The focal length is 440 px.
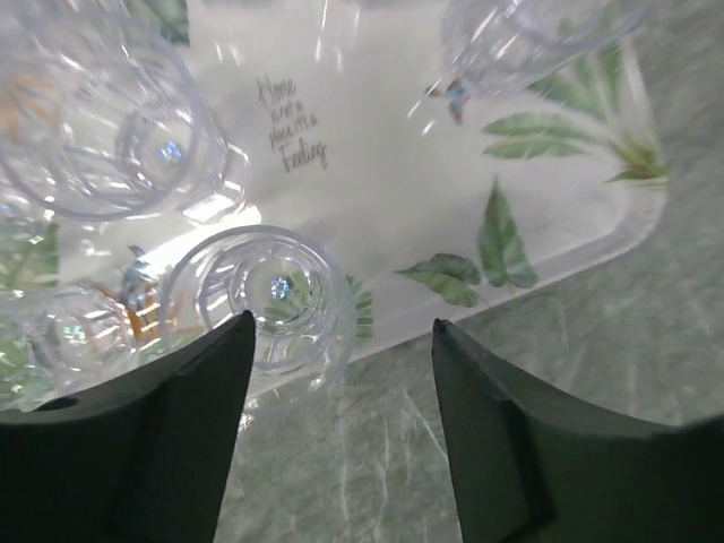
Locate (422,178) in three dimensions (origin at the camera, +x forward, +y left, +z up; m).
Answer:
(0.279, -0.039, 0.061)

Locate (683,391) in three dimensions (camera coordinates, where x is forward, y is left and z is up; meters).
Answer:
(0.315, -0.233, -0.085)

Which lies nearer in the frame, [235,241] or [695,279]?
[235,241]

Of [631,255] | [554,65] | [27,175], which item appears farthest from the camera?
[631,255]

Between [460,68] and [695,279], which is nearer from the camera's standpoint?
[460,68]

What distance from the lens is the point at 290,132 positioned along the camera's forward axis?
0.882 ft

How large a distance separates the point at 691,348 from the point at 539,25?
24.7cm

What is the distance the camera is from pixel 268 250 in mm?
274

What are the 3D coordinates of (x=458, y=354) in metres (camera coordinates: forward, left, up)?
(0.113, -0.025, -0.020)

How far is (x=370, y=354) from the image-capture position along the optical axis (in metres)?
0.290

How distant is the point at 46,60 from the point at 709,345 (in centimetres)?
47.1

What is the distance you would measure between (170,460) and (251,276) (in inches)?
7.68

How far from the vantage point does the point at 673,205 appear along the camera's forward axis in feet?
0.991

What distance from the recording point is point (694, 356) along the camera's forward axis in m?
0.313

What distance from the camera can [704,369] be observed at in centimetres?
31.5

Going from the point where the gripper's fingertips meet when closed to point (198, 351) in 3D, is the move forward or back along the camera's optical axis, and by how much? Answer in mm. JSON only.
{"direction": "back", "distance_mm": 41}

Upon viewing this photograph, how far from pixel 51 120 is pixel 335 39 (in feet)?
0.575

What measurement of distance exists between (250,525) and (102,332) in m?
0.161

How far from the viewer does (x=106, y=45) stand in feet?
0.842

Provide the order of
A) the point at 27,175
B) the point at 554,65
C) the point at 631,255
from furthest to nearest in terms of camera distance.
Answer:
the point at 631,255, the point at 554,65, the point at 27,175

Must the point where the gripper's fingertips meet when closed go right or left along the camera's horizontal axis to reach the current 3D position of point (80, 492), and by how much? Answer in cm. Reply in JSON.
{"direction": "left", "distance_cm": 3.3}

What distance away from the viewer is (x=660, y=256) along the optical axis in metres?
0.304

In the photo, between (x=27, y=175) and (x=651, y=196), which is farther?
(x=651, y=196)

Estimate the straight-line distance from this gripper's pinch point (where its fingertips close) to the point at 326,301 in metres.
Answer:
0.133

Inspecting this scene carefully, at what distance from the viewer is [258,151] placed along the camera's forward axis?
0.268 metres

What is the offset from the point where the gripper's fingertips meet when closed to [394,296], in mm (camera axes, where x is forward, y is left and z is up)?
(136, -28, 3)

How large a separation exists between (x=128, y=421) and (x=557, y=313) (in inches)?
11.33
